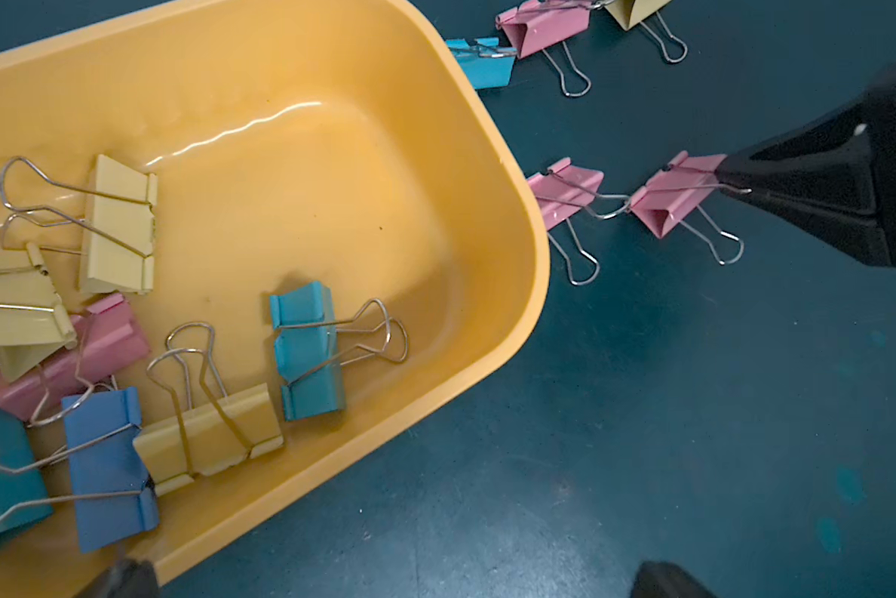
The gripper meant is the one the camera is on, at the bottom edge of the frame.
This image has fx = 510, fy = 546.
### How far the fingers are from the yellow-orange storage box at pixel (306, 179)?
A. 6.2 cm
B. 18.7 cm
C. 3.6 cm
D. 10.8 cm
B. 18.7 cm

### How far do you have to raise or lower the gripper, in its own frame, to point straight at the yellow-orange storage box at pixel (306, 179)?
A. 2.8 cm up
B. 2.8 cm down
A. 2.8 cm up

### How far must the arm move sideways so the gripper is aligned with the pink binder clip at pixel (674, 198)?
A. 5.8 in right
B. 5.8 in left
A. 5.8 in right

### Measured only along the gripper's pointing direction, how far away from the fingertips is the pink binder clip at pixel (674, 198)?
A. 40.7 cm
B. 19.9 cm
B. 19.9 cm

